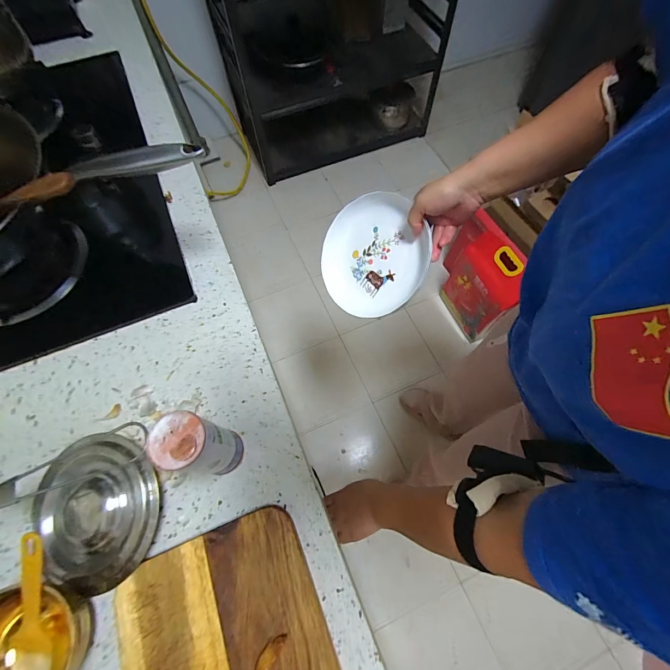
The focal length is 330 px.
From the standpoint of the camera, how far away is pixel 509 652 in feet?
3.370

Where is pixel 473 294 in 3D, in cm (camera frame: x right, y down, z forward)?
(49.2, -14.5, 117.5)

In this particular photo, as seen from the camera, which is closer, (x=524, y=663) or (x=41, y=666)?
(x=41, y=666)

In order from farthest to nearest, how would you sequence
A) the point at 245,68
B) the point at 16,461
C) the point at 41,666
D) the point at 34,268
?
the point at 245,68 → the point at 34,268 → the point at 16,461 → the point at 41,666

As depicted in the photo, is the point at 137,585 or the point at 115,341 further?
the point at 115,341

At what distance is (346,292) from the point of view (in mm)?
549

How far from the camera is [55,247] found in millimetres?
537

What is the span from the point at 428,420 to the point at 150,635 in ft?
3.301

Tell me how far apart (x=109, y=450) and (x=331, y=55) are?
1.664 m

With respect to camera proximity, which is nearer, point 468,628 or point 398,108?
point 468,628

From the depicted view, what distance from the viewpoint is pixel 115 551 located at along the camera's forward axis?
0.369 meters

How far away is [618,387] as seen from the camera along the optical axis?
212 millimetres

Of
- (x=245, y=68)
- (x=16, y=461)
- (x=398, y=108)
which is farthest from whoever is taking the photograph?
(x=398, y=108)

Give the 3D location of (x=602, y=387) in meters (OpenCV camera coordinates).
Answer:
(0.180, 0.035, 0.223)

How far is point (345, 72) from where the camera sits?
1.443 meters

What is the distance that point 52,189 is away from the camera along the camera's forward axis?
33.0cm

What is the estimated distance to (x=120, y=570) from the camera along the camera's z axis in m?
0.360

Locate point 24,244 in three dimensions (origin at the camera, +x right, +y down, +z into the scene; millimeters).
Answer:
(-472, -137, 503)

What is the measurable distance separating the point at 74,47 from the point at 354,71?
1.072 metres

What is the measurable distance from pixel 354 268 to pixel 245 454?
1.076 ft

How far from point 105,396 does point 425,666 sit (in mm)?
1131

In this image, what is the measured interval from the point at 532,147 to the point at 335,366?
95.9 centimetres

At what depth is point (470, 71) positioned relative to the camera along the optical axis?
2.173m
